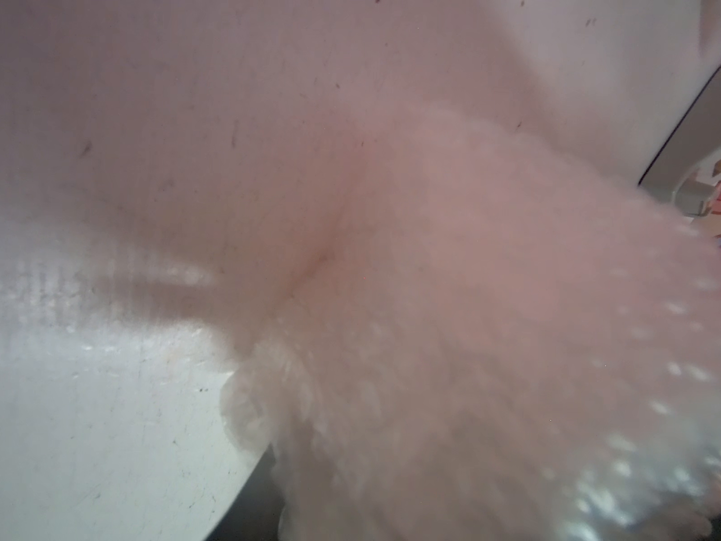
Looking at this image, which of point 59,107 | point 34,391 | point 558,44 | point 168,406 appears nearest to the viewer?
point 59,107

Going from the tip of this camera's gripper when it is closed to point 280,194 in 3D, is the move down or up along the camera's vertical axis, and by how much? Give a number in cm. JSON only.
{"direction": "up", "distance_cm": 7.2}

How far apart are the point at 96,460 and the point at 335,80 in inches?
5.68

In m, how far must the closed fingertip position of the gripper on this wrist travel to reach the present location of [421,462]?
0.027

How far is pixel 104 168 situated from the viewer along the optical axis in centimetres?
7.1

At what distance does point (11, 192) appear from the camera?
0.210 feet

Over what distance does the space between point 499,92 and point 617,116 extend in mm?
126

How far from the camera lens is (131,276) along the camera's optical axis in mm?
85

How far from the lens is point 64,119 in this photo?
64mm

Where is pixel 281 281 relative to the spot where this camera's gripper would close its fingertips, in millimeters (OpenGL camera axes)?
(-27, 45, -17)

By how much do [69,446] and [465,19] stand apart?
0.190 meters

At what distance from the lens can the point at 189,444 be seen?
0.123 m

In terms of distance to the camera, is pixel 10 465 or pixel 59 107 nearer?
pixel 59 107

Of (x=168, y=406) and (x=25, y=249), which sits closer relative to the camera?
(x=25, y=249)

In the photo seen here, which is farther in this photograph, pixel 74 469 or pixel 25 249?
pixel 74 469

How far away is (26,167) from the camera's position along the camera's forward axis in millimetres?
64

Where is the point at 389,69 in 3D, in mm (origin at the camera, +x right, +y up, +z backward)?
(9, 62, -99)

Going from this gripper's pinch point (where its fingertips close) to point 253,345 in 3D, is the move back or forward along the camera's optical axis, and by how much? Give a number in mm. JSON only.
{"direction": "forward", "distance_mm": 23}

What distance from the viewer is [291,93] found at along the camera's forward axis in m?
0.086

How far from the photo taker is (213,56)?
0.240 feet

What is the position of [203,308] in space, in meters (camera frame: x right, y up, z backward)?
(-0.054, -0.012, -0.101)

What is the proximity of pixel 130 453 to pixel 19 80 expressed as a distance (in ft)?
0.370

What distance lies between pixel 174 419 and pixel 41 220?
7.8 centimetres

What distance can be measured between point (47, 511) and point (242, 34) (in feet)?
0.514

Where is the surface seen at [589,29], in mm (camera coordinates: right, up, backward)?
(109, 108, -147)

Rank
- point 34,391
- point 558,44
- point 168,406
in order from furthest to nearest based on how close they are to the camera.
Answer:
point 558,44
point 168,406
point 34,391

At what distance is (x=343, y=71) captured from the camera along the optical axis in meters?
0.092
